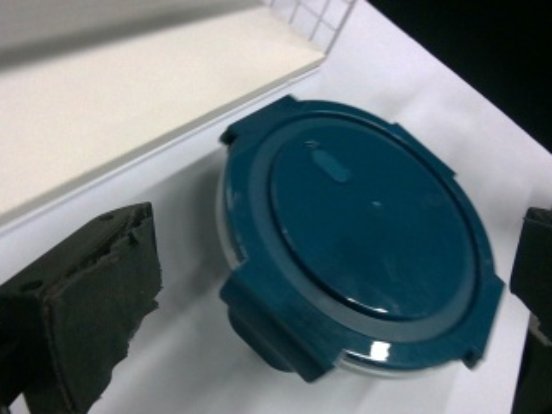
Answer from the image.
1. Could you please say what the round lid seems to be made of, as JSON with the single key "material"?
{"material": "plastic"}
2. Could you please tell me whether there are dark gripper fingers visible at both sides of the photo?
Yes, a dark gripper finger is visible at each side.
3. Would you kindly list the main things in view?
Lidded round container, gripper fingers, pale board, white surface, white grid
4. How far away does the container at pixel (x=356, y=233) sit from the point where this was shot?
about 6.5 inches
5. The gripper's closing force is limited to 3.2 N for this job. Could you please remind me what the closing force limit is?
3.2 N
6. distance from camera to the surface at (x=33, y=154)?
about 7.6 inches
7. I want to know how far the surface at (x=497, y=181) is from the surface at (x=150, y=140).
about 12.7 inches
